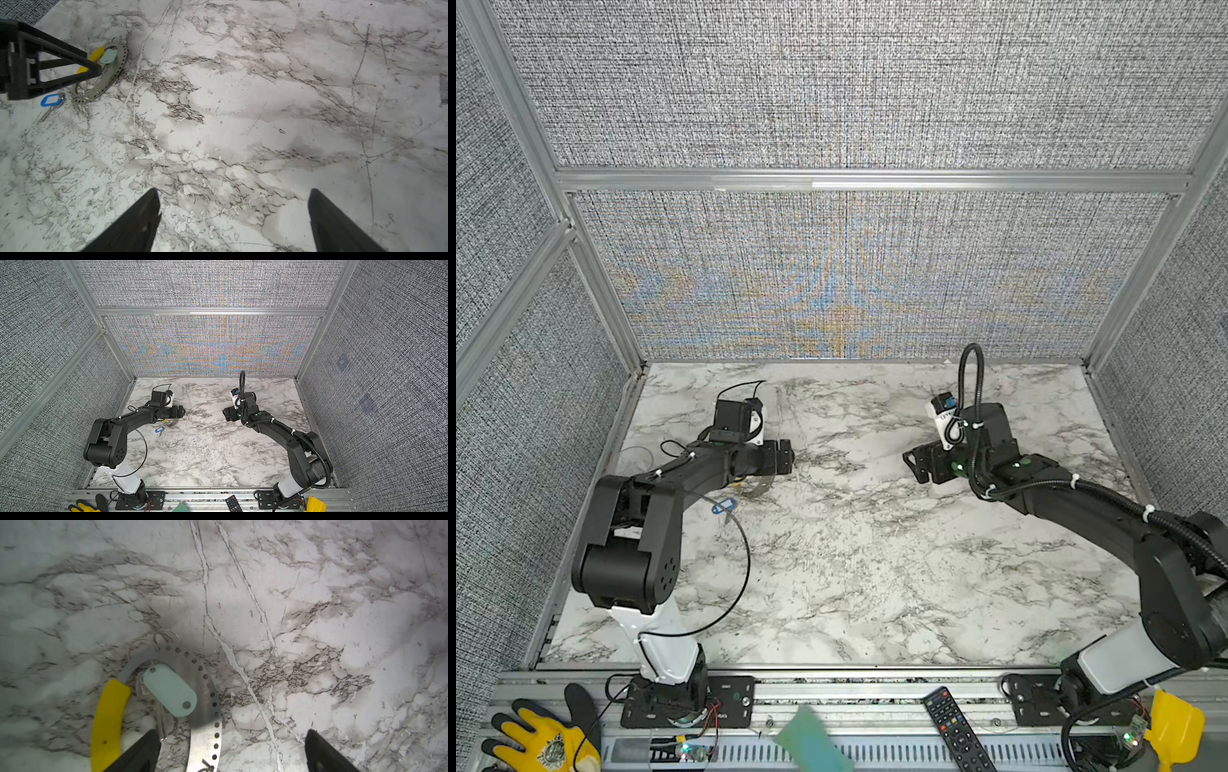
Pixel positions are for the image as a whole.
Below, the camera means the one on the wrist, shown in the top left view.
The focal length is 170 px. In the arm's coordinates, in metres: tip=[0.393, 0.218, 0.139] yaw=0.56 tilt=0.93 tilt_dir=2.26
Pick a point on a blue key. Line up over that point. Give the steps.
Blue key: at (48, 100)
Going straight down, the gripper lands at: (250, 194)
Offset right in the picture ≈ -0.376 m
Offset up in the picture ≈ 0.153 m
Picture right, in the arm's axes = (cos(yaw), sin(yaw)) = (cos(0.56), sin(0.56)) = (0.847, 0.531)
Picture up, in the arm's axes = (-sin(yaw), cos(yaw)) = (-0.531, 0.847)
Move = offset right · picture right + offset up · picture up = -0.376 · (0.847, 0.531) + 0.153 · (-0.531, 0.847) = (-0.400, -0.070) m
New position = tip + move = (0.393, 0.218) + (-0.400, -0.070) = (-0.007, 0.148) m
Length of the move = √((-0.400)² + (-0.070)²) = 0.406 m
Lined up before the move (within 0.02 m)? 0.406 ≥ 0.02, so no
